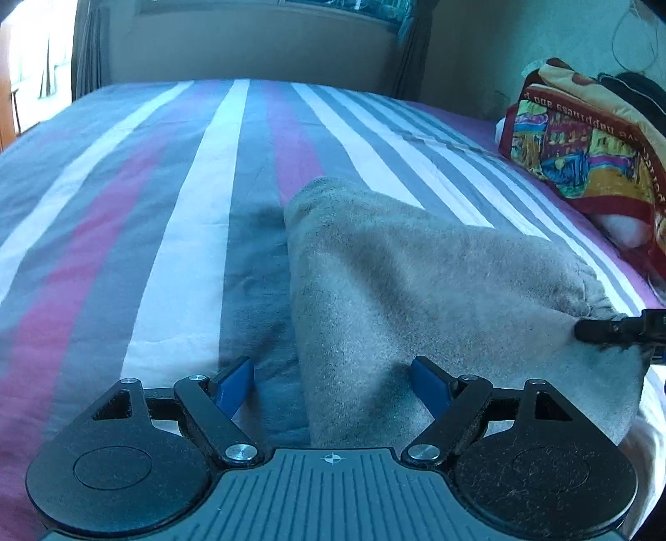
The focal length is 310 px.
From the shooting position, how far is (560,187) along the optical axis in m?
0.598

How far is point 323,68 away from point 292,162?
1449 mm

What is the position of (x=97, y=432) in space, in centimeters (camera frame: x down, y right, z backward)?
(3.7, -6.0, -5.5)

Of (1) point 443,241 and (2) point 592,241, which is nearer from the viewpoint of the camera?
(1) point 443,241

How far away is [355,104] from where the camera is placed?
2.393ft

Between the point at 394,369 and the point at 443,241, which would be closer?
the point at 394,369

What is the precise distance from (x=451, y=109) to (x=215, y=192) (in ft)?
6.007

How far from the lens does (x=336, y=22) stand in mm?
1217

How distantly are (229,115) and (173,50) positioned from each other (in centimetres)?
123.1

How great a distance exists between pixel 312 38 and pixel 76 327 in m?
1.747

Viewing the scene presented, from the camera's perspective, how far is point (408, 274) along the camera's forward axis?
0.175 meters

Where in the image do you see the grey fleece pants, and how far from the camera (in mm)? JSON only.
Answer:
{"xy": [415, 290], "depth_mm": 170}

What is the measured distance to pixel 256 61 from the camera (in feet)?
4.152

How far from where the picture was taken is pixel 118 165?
0.989ft

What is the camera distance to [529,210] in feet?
1.443

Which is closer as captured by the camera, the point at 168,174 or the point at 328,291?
the point at 328,291

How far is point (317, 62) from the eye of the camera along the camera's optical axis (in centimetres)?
135.3

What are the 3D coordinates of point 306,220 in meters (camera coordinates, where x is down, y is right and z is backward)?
(-0.044, -0.019, -0.198)

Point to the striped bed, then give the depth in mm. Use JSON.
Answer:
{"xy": [166, 209], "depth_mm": 248}
